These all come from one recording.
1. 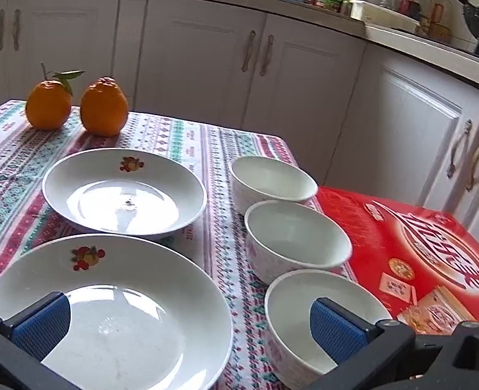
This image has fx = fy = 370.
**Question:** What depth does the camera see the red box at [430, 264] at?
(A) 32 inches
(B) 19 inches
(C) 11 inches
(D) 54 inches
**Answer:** (B) 19 inches

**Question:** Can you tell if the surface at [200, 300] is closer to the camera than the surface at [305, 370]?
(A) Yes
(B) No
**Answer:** (B) No

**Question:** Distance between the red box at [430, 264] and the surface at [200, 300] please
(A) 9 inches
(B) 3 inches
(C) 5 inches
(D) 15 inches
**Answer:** (D) 15 inches

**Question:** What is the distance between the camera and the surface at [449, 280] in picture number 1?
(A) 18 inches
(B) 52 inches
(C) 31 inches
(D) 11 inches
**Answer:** (A) 18 inches

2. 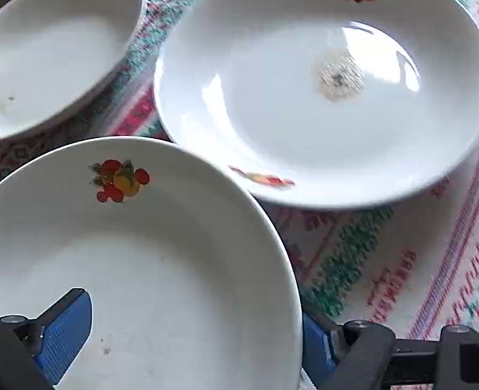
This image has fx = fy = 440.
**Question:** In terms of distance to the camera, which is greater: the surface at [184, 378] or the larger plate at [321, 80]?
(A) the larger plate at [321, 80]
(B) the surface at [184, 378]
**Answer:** (A) the larger plate at [321, 80]

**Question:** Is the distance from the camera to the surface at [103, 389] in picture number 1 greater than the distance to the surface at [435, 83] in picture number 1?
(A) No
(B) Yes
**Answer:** (A) No

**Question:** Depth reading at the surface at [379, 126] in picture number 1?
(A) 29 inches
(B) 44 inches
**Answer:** (B) 44 inches

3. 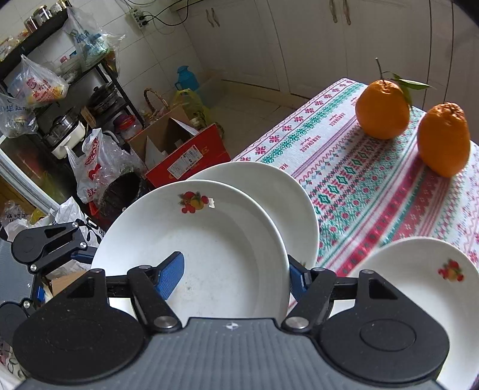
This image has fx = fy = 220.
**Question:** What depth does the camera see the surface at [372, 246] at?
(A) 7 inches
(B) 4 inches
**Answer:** (A) 7 inches

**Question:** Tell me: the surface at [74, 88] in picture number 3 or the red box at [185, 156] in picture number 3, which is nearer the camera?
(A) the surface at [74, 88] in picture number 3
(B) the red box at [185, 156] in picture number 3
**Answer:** (B) the red box at [185, 156] in picture number 3

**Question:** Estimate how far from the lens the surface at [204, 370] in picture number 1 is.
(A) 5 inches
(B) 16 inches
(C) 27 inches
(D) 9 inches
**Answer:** (D) 9 inches

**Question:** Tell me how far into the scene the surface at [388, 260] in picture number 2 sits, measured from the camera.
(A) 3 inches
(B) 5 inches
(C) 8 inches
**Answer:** (C) 8 inches

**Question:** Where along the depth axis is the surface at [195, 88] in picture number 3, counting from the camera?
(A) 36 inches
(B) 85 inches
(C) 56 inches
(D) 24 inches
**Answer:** (C) 56 inches

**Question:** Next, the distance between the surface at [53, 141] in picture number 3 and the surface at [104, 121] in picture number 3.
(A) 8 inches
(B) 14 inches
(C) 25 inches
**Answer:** (B) 14 inches

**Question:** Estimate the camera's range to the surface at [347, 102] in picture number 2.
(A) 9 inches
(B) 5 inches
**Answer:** (A) 9 inches

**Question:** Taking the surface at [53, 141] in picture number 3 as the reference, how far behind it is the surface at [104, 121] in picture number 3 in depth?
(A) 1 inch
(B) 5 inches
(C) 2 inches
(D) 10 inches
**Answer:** (D) 10 inches

